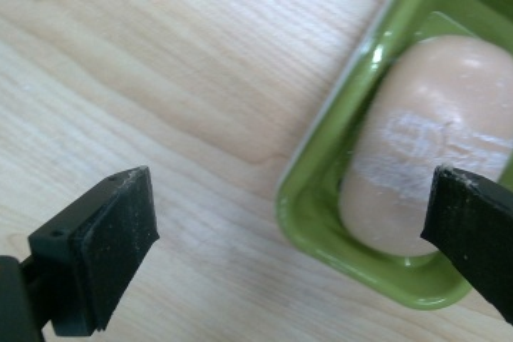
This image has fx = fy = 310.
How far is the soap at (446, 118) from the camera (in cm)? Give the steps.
Physical span ≈ 9.3 cm
Opposite edges: (385, 252), (483, 39)
Span in the image = √((483 − 385)² + (252 − 39)²) = 234 px
Depth = focal length × physical span / span in the image = 310 × 9.3 / 234 = 12.3 cm
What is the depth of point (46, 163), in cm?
16.7
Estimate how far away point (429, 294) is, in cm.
13.3
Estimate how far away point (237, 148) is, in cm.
15.7
